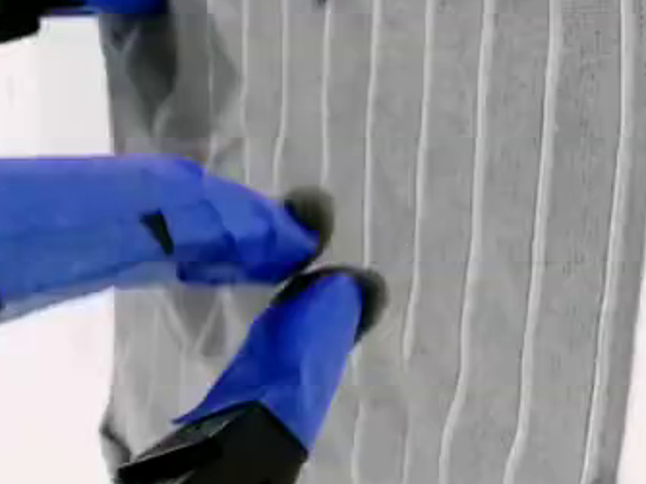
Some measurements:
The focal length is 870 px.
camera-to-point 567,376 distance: 27.2 cm
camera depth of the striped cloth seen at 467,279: 30.6 cm
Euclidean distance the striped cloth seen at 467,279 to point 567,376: 5.2 cm
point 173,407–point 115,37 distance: 21.6 cm
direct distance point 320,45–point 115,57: 20.8 cm
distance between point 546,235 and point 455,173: 4.6 cm
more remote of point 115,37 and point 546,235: point 115,37
